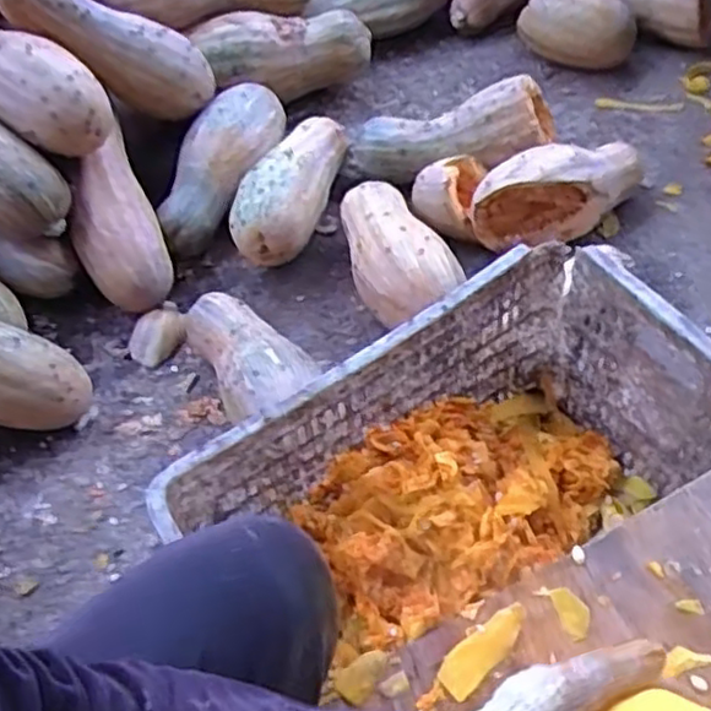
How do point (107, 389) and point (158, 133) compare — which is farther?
point (158, 133)

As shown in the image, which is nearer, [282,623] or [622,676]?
[622,676]

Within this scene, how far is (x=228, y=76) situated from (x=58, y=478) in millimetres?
679

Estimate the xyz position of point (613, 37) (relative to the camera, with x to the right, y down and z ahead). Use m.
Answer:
(0.443, -0.543, 1.382)

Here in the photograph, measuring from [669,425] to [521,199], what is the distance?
0.42 metres

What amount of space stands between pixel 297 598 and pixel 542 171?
78.4 cm

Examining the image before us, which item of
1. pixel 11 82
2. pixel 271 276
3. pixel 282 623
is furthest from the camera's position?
pixel 271 276

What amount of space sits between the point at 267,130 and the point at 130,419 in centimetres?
47.6

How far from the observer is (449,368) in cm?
89.3

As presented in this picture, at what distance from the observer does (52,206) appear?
1061 millimetres

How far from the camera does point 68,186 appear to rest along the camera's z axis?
106.6cm

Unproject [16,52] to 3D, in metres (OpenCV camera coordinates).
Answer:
(-0.410, -0.367, 1.015)

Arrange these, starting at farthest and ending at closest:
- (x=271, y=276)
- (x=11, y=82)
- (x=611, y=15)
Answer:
1. (x=611, y=15)
2. (x=271, y=276)
3. (x=11, y=82)

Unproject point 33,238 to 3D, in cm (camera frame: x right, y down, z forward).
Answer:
(-42.5, -15.4, 109.2)

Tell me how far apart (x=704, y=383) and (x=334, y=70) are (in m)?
0.83

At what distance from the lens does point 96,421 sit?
1048 mm

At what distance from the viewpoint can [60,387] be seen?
0.98m

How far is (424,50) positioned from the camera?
1482 millimetres

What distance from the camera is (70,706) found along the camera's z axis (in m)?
0.35

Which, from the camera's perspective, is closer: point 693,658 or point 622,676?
point 622,676

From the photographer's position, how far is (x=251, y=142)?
1.21m

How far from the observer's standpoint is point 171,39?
3.846 feet

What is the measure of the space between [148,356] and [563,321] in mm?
557
